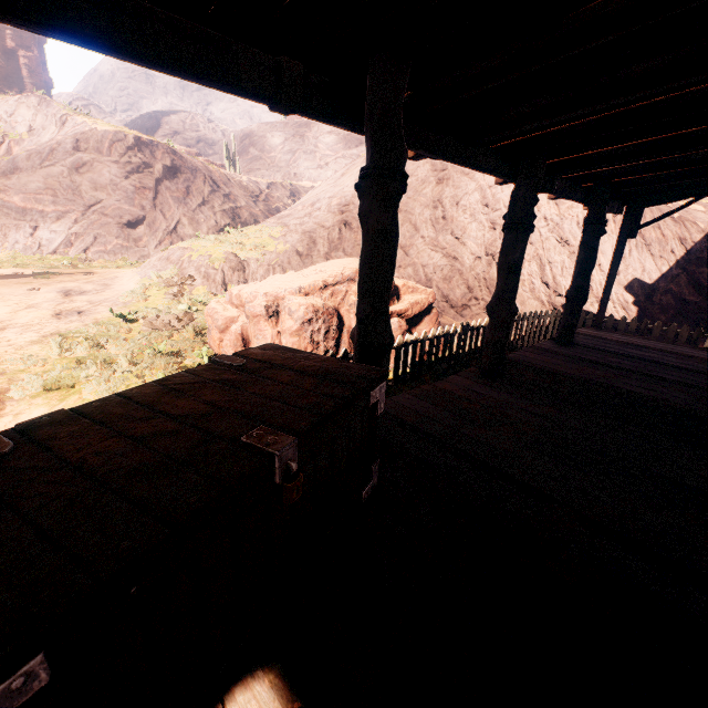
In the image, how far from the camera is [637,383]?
473 cm

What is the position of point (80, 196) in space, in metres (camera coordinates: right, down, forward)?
(-19.24, -11.08, 24.88)

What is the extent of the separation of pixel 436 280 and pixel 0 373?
1161cm

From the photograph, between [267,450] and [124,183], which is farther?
[124,183]

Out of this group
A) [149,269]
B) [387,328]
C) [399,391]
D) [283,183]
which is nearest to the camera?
[387,328]

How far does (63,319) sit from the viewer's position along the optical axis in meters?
9.83

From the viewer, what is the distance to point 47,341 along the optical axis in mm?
8008

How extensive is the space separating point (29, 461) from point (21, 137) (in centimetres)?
4073

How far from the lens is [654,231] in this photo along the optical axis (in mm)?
12328

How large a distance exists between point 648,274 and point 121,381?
1525cm

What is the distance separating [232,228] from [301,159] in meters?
40.7

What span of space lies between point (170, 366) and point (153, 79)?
329ft

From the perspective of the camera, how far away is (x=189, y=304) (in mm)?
12320

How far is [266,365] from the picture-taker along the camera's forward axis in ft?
7.13

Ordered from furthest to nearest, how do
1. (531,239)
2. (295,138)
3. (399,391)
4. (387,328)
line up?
(295,138) → (531,239) → (399,391) → (387,328)

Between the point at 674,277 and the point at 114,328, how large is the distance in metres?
17.1

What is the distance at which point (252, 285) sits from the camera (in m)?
7.20

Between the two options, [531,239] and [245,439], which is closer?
[245,439]

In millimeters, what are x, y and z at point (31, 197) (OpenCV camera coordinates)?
(-22318, -10834, 24500)

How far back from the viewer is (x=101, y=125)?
28.8m

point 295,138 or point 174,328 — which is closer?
point 174,328

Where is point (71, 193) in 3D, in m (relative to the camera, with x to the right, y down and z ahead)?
(-19.84, -11.30, 24.84)

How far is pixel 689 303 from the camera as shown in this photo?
11578 millimetres
